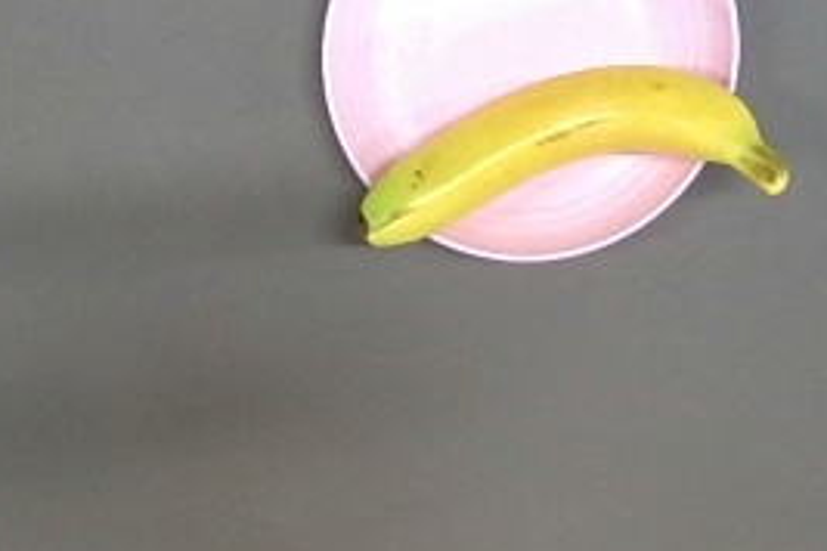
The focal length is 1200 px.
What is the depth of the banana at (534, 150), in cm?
54.7
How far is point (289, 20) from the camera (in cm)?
59.2
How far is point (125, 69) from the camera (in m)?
0.599
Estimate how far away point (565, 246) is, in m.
0.589
